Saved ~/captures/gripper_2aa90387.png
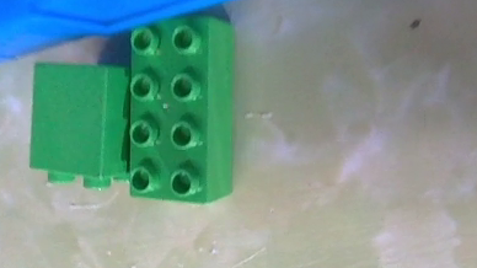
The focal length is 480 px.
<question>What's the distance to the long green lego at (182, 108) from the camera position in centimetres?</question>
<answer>16.4</answer>
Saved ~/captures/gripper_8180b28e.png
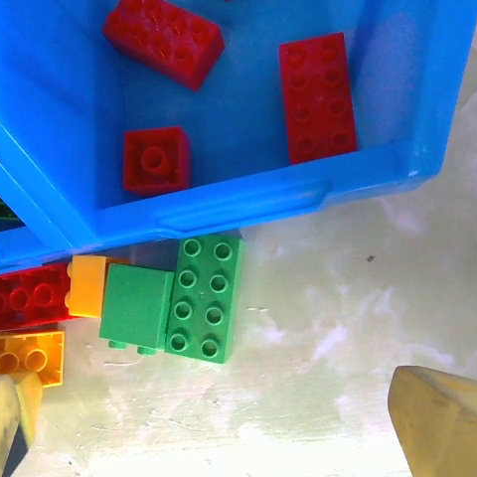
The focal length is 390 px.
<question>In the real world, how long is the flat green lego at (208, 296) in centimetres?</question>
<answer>6.3</answer>
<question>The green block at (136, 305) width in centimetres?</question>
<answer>3.3</answer>
